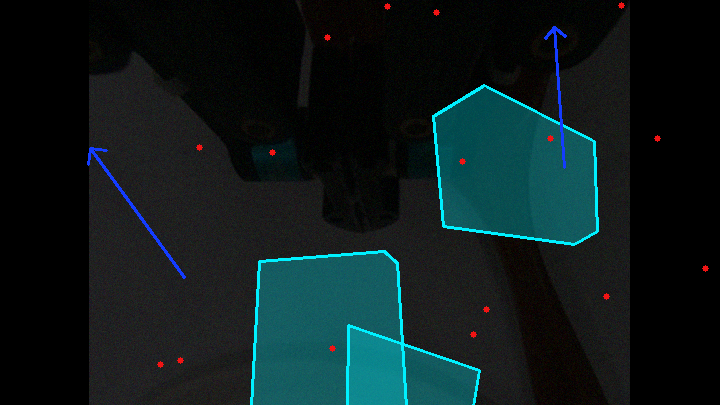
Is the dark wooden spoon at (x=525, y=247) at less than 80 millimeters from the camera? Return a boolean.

False

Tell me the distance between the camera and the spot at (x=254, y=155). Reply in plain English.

Depth: 82 millimeters.

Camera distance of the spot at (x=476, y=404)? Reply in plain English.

About 133 millimeters from the camera.

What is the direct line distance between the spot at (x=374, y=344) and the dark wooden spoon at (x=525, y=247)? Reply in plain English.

It's about 63 millimeters.

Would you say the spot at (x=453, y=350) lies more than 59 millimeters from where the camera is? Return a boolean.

True

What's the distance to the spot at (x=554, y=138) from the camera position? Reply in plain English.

133 millimeters.

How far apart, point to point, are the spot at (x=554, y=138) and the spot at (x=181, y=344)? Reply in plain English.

They're about 149 millimeters apart.

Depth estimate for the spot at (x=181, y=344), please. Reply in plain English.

It's about 156 millimeters away.

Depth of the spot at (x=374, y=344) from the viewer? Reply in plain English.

146 millimeters, roughly.

